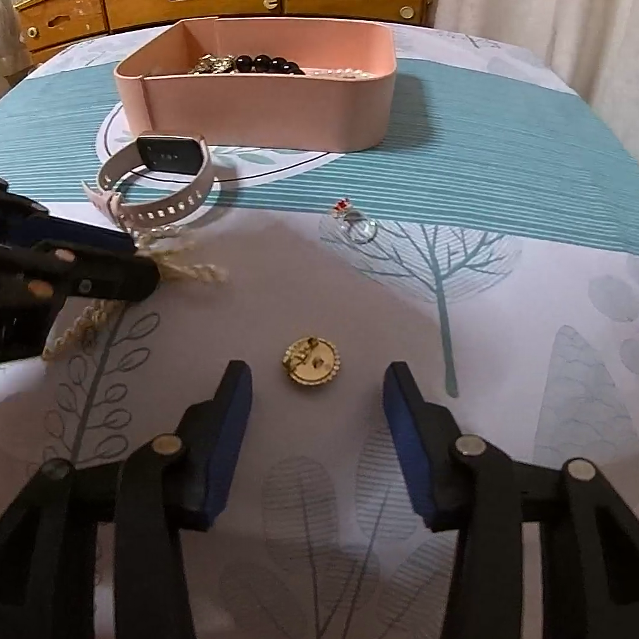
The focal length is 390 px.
Which direction in the image, down or up, should the small red detail at x=342, y=206 be moved toward the round gold brooch at x=312, y=365?
down
Compared with 3cm, is the round gold brooch at x=312, y=365 narrower? Return a boolean.
true
